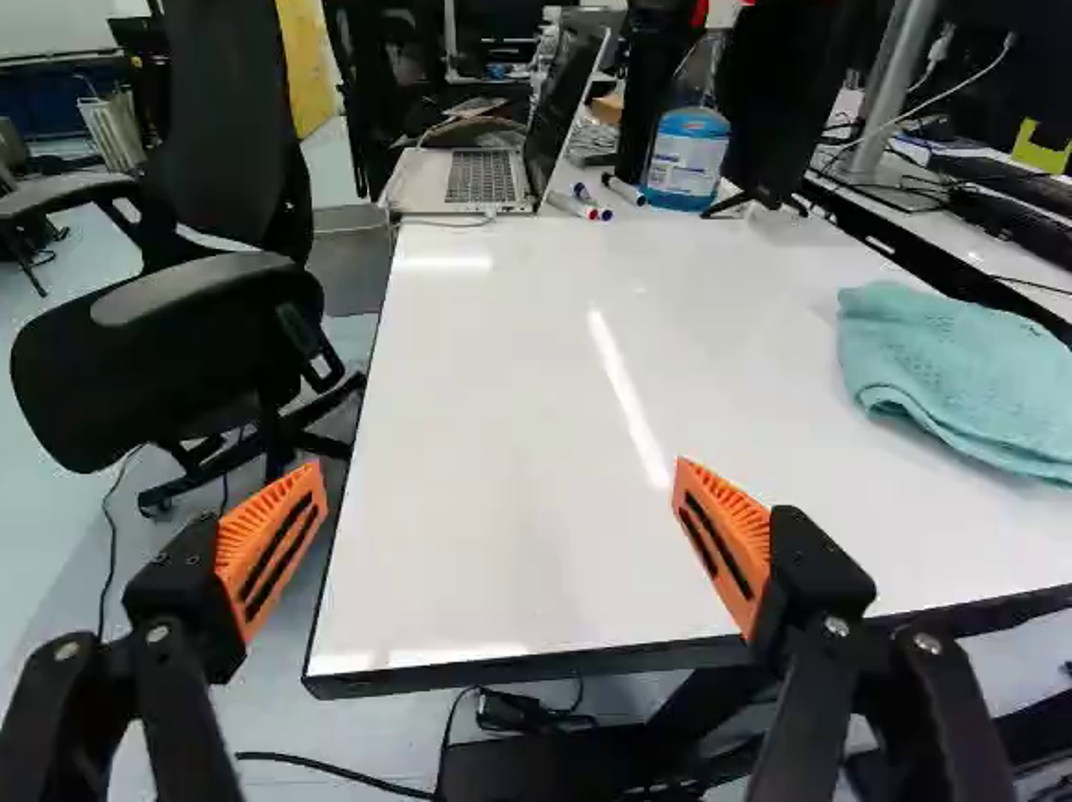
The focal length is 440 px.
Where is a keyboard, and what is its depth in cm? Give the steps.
Pixel: (478, 176)
Edges: (451, 176), (512, 176)
Size in the image = 512 − 451 = 61 px
Real size ≈ 9.8 cm
Depth = focal length × real size / size in the image = 440 × 9.8 / 61 = 70.7 cm
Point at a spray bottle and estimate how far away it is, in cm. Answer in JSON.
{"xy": [692, 133], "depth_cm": 58.3}
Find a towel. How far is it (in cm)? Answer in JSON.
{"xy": [980, 377], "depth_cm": 31.6}
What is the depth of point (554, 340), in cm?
39.0
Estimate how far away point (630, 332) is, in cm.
40.1
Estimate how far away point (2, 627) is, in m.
0.916
